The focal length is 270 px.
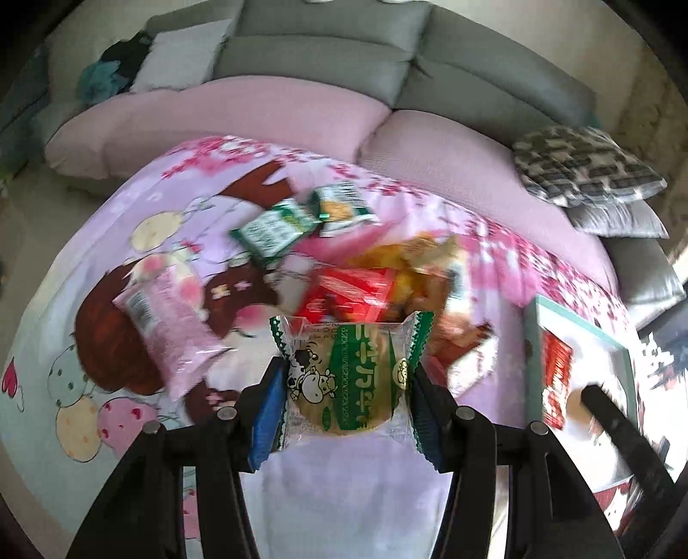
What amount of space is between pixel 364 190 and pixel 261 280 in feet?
0.632

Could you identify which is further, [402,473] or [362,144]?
[362,144]

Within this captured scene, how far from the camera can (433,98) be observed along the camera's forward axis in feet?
2.215

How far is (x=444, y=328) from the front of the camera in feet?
0.675

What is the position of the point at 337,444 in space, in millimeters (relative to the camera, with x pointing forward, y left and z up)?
(171, 4, -108)

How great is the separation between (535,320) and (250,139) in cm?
49.5

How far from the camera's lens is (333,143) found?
1.477 feet

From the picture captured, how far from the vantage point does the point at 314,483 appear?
5.97 inches

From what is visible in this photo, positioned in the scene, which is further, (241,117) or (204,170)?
(241,117)

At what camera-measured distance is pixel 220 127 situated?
42.8 centimetres

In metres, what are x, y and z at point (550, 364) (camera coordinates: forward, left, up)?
(0.225, -0.236, -0.077)

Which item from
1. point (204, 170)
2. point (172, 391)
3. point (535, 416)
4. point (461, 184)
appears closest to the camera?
point (172, 391)

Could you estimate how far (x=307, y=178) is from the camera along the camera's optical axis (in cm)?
32.3

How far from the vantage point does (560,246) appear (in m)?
0.391

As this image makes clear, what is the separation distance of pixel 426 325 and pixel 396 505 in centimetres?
14.6

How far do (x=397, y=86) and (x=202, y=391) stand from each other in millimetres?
1008

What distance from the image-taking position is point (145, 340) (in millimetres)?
161
